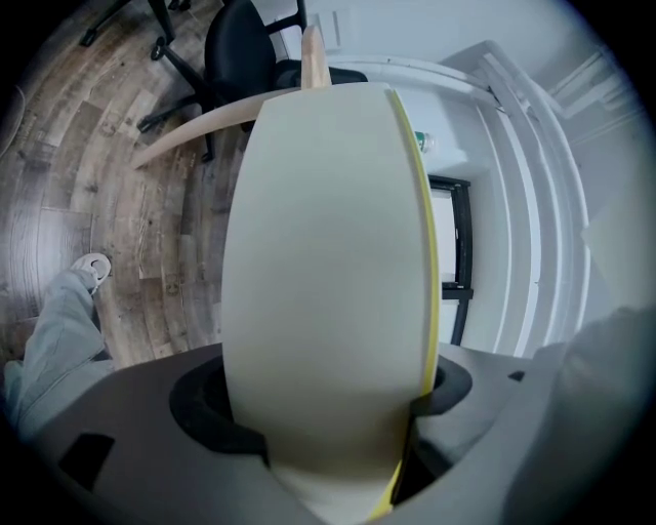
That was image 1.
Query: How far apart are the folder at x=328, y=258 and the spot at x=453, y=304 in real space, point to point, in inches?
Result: They're about 59 in apart.
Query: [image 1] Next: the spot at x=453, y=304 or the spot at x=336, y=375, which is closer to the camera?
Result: The spot at x=336, y=375 is nearer the lens.
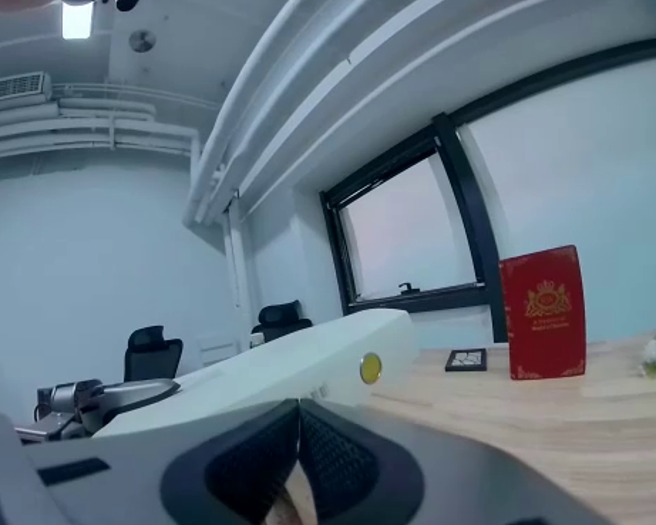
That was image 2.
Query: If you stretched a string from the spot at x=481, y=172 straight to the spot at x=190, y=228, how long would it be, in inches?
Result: My estimate is 92 in.
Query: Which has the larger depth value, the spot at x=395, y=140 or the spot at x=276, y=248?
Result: The spot at x=276, y=248 is the farther one.
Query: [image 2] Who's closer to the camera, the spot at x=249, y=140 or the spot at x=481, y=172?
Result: The spot at x=481, y=172, I think.
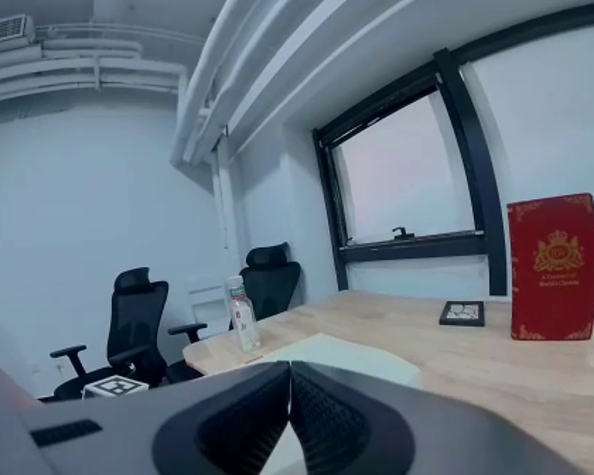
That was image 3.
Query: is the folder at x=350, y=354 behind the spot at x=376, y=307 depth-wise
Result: No
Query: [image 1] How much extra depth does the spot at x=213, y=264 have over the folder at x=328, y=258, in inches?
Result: Close to 30 in.
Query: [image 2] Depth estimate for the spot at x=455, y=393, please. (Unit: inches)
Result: Around 16 in.
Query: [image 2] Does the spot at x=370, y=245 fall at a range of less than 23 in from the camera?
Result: No
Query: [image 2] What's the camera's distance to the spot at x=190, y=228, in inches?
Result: The depth is 75 in.
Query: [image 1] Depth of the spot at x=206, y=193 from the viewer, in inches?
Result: I'd say 28 in.
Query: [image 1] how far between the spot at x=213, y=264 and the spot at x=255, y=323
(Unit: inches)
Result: Looks like 39 in.
